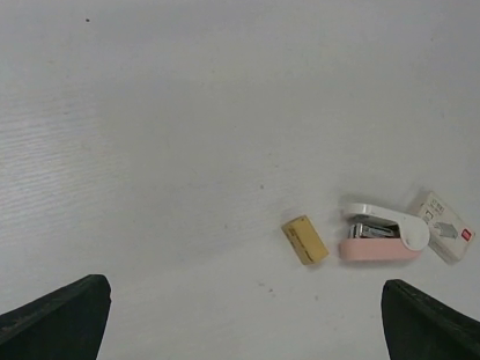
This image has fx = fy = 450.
Q1. Hey, how wide's the pink white stapler?
A: 0.134 m
B: 0.070 m
C: 0.036 m
D: 0.258 m
A1. C

Q2. How long is it, the pink white stapler?
A: 0.059 m
B: 0.089 m
A2. A

